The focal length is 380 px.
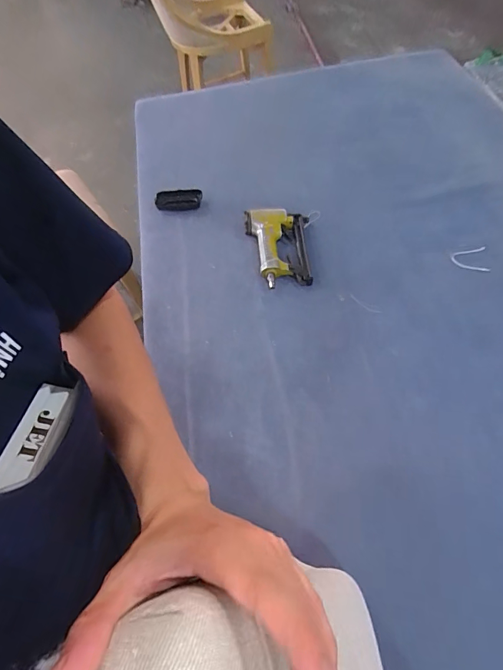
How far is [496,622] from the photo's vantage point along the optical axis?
463mm

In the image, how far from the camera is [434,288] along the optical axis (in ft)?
2.564

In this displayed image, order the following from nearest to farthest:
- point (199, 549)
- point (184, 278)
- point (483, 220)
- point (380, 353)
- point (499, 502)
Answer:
point (199, 549) → point (499, 502) → point (380, 353) → point (184, 278) → point (483, 220)

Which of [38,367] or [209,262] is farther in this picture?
[209,262]

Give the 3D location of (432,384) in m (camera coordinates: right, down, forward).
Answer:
(0.305, 0.084, 0.645)

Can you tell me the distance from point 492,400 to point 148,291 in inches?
25.36

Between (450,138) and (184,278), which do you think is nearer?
(184,278)

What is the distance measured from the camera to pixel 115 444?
0.290 m

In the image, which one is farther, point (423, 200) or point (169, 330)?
point (423, 200)

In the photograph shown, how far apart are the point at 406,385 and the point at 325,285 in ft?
0.805

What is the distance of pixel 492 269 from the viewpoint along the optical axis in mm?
789

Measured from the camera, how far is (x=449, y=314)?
722mm

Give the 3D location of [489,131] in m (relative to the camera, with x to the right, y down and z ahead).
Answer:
(0.667, -0.570, 1.074)

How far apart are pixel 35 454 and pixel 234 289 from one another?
1.990 feet

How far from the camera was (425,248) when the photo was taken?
840 mm

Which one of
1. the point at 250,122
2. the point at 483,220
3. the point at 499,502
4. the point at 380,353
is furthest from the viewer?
the point at 250,122

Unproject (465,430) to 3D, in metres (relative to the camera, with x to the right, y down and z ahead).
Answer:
(0.337, 0.151, 0.605)

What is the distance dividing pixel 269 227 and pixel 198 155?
658mm

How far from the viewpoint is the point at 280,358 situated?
0.674 m

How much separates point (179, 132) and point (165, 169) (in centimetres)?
13.1

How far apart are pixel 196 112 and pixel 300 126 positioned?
1.333 feet

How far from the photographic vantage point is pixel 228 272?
79.8cm

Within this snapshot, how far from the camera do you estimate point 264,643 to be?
0.181 meters
